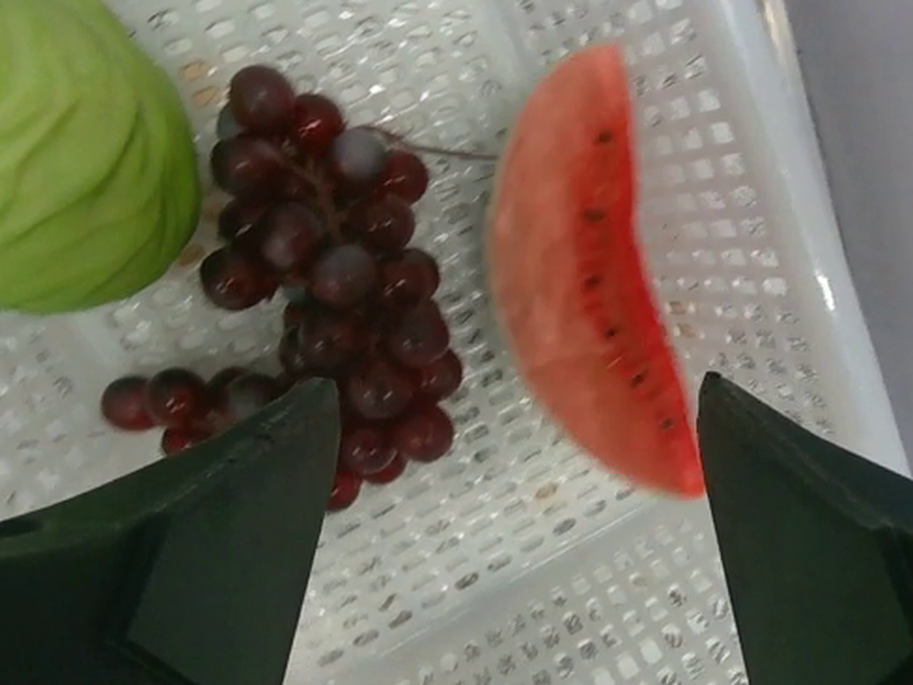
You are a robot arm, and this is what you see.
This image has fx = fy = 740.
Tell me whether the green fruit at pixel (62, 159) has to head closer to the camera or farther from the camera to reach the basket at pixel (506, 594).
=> Farther
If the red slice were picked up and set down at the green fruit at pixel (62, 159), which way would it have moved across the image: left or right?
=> Left
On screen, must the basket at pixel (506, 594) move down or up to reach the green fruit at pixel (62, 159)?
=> Up
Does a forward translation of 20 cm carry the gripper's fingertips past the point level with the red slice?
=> Yep
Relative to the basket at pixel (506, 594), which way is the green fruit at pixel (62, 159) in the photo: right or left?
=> Left
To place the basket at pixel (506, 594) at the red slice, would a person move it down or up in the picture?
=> Up
